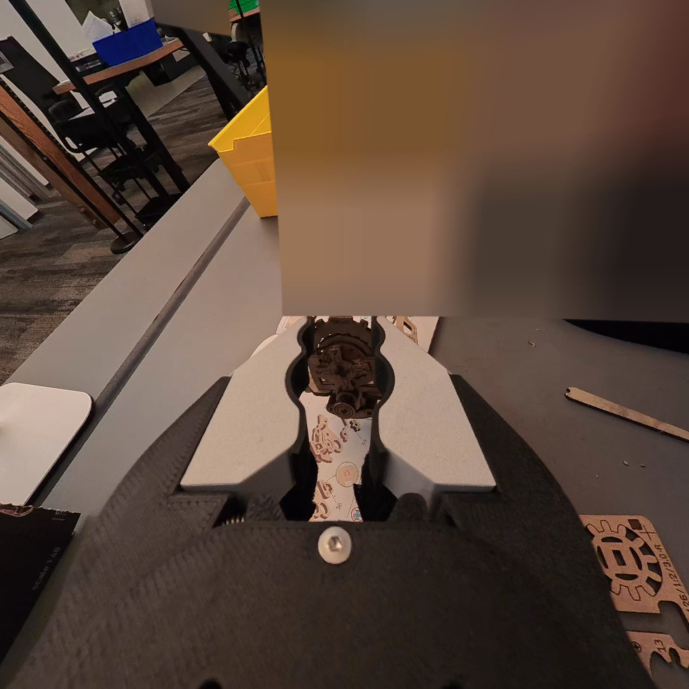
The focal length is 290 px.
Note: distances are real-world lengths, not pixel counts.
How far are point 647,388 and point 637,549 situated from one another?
0.311ft

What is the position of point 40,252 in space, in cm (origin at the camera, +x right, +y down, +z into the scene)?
(-265.8, -80.1, 252.7)

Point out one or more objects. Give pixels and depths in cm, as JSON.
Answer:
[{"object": "instruction sheet", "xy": [343, 477], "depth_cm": 18.8}]

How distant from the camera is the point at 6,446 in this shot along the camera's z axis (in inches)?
10.48

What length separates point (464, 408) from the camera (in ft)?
0.268

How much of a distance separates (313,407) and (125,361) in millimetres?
227

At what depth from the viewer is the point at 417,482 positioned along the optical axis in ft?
0.213

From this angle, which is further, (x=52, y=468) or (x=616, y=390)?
(x=52, y=468)

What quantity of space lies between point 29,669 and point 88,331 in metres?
0.416

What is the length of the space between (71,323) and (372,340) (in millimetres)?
439

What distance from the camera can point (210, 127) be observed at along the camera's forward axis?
3.518 m

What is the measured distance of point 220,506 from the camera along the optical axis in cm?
6.0

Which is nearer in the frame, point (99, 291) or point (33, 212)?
point (99, 291)

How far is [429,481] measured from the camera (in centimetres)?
6.4

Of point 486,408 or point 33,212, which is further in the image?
point 33,212

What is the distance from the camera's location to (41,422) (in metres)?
0.275

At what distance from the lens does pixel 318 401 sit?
0.720 ft

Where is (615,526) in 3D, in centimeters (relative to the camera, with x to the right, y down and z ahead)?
(13.3, 9.0, 14.2)
